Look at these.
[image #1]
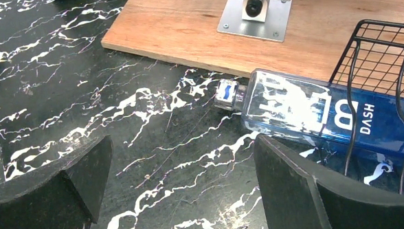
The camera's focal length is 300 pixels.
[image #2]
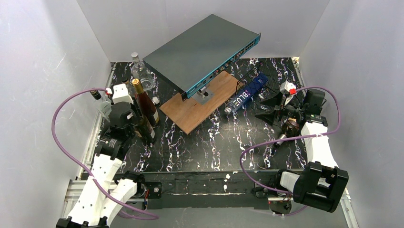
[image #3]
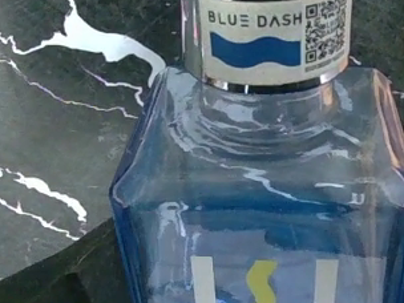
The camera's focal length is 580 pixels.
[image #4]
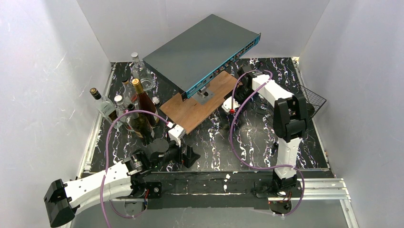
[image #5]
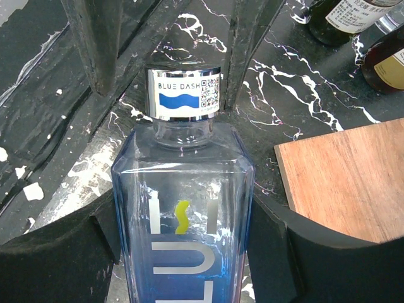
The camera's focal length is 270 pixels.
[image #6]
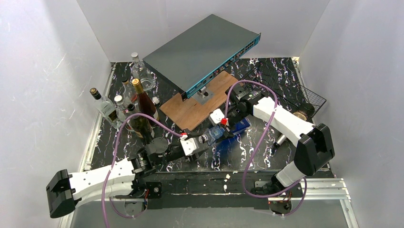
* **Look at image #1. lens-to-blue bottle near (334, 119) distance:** 29.9 centimetres
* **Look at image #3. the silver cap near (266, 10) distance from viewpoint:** 9.8 centimetres
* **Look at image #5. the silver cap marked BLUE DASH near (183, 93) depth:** 10.9 centimetres
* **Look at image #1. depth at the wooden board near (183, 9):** 48.1 centimetres
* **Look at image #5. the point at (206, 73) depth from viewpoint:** 10.9 centimetres
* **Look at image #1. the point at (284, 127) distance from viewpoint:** 30.6 centimetres
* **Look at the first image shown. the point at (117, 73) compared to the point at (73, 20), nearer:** the point at (117, 73)
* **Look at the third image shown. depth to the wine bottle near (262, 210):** 10.2 centimetres
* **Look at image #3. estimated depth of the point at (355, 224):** 10.2 centimetres
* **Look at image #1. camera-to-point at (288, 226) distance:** 10.4 centimetres
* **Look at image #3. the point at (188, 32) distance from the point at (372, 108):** 4.1 centimetres
